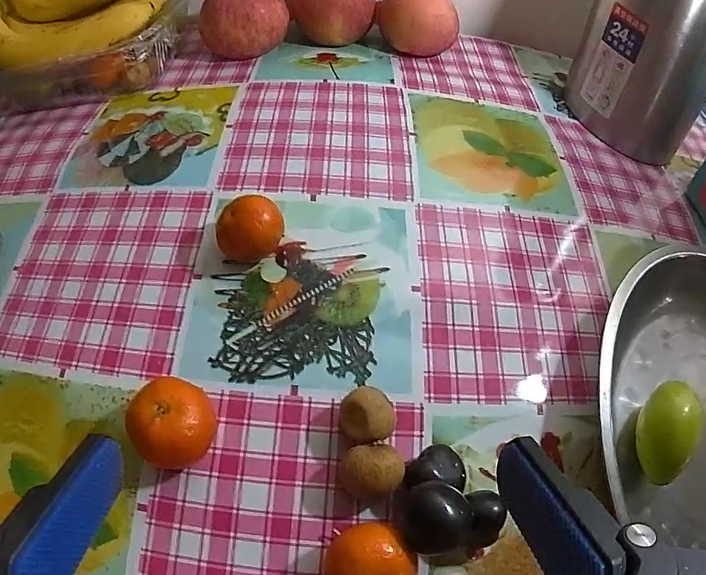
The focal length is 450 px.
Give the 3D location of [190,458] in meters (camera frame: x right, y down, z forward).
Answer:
(-0.066, 0.071, 0.169)

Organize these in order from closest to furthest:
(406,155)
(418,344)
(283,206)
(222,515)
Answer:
(222,515) < (418,344) < (283,206) < (406,155)

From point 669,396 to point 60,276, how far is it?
0.346m

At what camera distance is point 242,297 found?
233 millimetres

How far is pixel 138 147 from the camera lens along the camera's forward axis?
0.285 meters

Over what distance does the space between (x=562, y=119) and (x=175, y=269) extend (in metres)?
0.333

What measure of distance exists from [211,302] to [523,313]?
0.557ft

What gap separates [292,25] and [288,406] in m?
0.369

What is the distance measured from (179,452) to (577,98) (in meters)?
0.402

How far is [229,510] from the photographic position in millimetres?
176

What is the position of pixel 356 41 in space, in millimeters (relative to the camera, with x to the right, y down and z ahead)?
(8, -234, 386)

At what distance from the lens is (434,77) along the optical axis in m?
0.355

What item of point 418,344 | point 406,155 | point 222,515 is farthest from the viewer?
point 406,155

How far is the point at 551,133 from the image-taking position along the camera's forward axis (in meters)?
0.328

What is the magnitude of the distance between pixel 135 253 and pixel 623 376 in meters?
0.291

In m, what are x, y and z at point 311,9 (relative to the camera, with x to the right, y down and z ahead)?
(-0.030, -0.243, 0.342)

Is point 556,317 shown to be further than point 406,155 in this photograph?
No

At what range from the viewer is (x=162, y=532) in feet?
0.546

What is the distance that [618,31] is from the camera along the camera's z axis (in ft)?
0.882

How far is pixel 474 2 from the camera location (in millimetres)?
384

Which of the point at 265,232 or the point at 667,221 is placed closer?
the point at 265,232

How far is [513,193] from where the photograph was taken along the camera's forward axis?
0.940 ft

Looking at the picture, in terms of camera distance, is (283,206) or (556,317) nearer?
(556,317)
